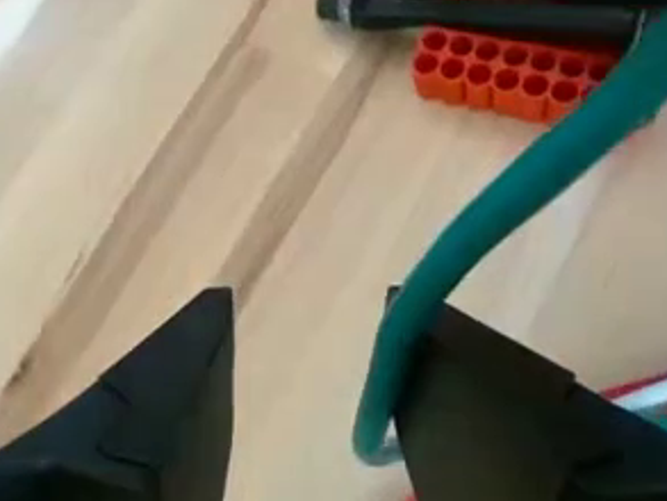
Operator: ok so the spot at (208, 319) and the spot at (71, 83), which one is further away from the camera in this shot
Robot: spot at (71, 83)
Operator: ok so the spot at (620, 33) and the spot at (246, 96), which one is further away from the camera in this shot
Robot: spot at (246, 96)
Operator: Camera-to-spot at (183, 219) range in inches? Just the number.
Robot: 9.3
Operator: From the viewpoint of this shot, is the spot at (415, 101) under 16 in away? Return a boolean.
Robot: true
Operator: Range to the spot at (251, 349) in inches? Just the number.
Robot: 8.6
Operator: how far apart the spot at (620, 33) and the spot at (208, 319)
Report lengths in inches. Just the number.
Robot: 6.3
